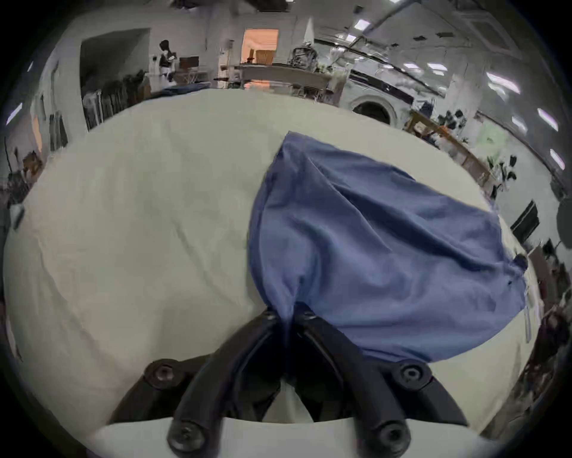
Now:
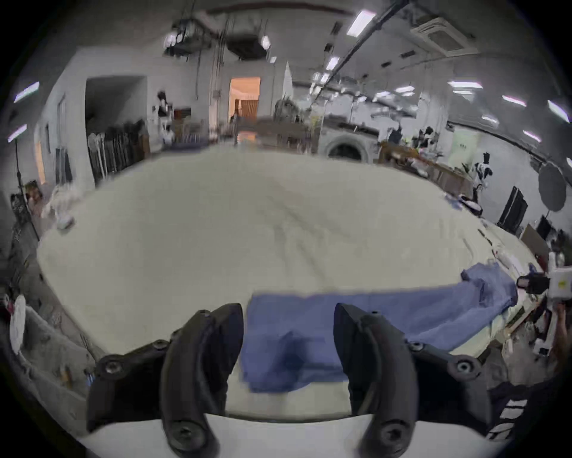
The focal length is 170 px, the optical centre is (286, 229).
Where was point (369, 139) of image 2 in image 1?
[400, 104]
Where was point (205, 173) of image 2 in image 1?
[171, 117]
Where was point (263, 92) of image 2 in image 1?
[281, 44]
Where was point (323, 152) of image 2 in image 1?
[347, 106]
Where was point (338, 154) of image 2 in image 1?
[363, 114]
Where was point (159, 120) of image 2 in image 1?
[161, 70]
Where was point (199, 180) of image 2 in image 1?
[156, 128]
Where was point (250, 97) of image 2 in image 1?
[267, 48]
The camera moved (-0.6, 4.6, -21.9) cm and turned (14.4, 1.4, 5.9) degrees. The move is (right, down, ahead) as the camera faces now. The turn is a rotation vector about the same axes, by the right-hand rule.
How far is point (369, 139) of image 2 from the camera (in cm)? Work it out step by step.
Same point in image 1: (400, 104)
Lens distortion: too large to triangulate
Depth: about 138.2 cm
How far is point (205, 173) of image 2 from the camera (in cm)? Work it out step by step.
Same point in image 1: (171, 117)
Lens distortion: too large to triangulate
Depth: about 54.7 cm
